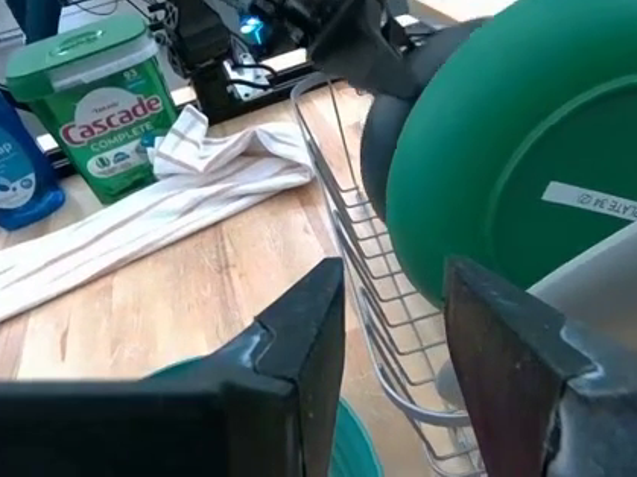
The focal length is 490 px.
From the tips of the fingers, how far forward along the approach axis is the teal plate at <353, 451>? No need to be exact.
0.15 m
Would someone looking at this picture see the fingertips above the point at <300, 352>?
yes
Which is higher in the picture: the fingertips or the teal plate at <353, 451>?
the fingertips
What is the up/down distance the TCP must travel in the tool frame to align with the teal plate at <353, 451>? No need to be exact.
0.21 m down
